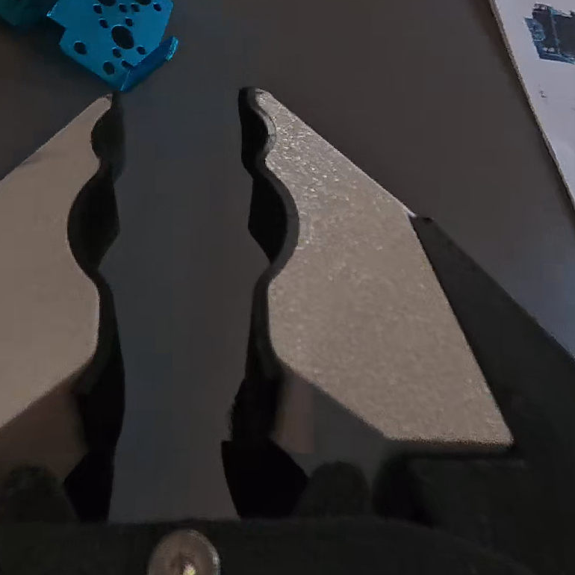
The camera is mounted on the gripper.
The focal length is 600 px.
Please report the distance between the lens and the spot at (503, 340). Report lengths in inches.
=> 3.3
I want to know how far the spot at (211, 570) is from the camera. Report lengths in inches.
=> 2.3
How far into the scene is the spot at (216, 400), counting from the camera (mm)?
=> 163
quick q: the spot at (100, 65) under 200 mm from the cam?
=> yes
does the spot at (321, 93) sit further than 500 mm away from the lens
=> no
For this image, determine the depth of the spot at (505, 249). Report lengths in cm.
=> 23.1
